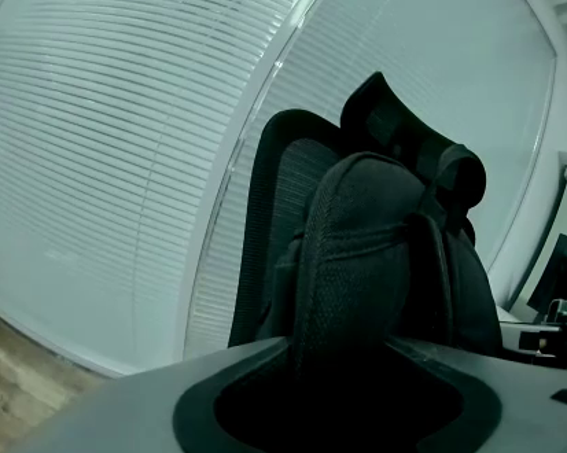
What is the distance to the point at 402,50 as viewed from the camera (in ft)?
1.39

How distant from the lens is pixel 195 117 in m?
0.46

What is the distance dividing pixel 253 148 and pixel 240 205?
0.14m

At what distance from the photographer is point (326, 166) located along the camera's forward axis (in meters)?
0.31

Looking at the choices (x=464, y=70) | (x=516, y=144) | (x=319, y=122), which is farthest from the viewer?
(x=516, y=144)

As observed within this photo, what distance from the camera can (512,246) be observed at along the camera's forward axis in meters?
0.66

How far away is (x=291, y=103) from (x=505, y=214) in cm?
102.4

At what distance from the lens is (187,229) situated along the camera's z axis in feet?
1.74

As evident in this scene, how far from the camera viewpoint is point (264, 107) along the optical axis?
464mm

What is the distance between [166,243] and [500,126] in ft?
4.02

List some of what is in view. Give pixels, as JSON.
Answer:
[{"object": "padded strap", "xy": [330, 288]}, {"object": "black backpack", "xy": [371, 247]}]

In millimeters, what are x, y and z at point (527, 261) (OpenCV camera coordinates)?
(1474, 201, 708)

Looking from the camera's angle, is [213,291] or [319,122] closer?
[319,122]

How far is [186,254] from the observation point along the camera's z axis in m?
0.55

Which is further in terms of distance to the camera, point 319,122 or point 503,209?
point 503,209

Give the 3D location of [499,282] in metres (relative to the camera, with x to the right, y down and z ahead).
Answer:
(1.139, 0.297, 0.710)

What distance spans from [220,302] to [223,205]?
28.6 cm

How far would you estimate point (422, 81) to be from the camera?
452mm
